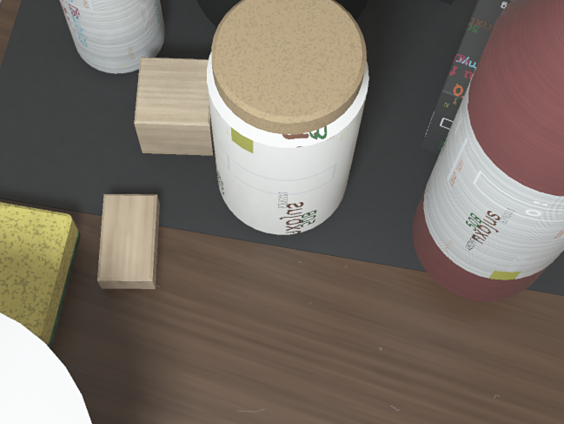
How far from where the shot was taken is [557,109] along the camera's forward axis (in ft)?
1.076

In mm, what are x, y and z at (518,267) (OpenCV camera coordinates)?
(113, 27, 455)

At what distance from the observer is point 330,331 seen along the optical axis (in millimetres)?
504

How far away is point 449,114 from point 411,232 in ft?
0.229

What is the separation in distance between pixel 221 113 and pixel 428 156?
0.546ft

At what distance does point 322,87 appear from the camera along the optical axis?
1.310 feet

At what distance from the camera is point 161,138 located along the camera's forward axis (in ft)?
1.699

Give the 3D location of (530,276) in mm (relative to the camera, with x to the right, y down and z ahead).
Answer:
(124, 32, 477)

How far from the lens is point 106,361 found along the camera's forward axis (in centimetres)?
49.6

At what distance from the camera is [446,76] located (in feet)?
1.834

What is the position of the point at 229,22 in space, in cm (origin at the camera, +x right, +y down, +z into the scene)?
(-2.2, -8.1, 41.0)

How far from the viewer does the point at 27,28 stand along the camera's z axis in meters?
0.565

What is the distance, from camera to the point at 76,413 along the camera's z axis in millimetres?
356

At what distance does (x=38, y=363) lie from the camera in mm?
363
